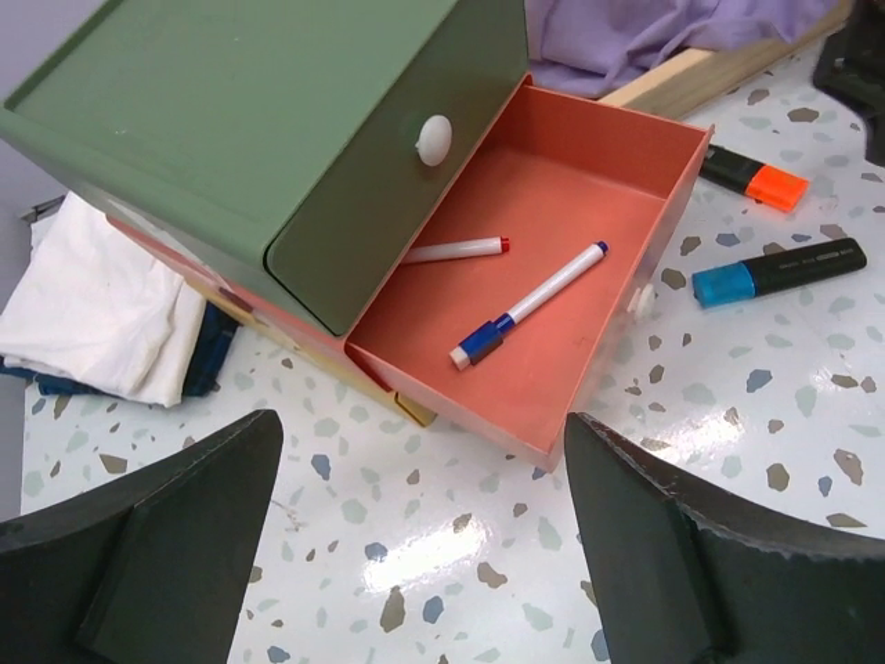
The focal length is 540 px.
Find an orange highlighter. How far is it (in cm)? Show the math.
Position in the image: (764, 183)
Opposite edges: (747, 195), (760, 162)
Size in pixels = sqrt((760 - 747)**2 + (195 - 162)**2) = 35 px
Physical size ~ 2.6 cm
Distance = focal length * physical size / size in pixels = 540 * 2.6 / 35 = 40.1 cm
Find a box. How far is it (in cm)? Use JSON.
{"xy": [560, 173], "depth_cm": 34.5}
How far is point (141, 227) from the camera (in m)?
0.274
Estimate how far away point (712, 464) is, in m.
0.325
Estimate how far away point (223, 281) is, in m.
0.281
